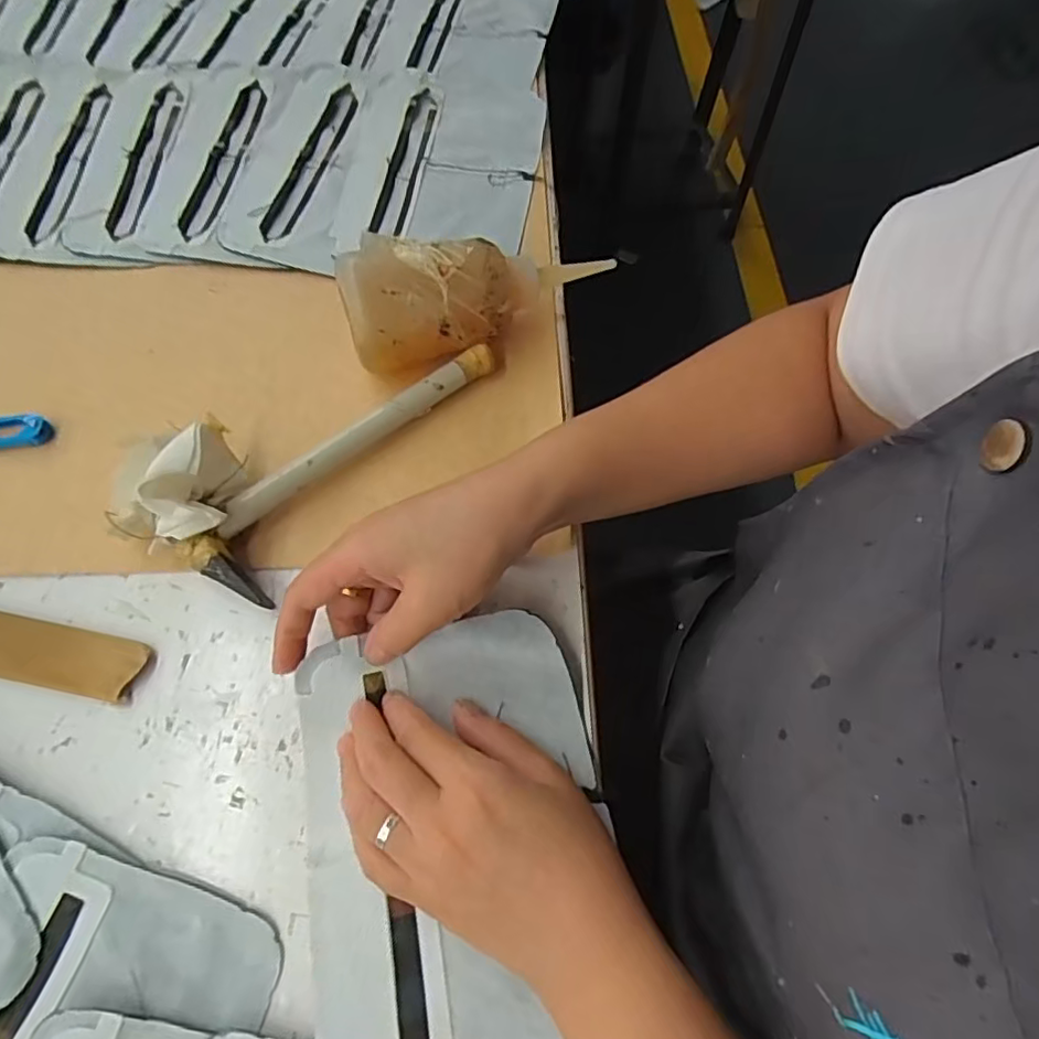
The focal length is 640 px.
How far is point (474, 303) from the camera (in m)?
0.345
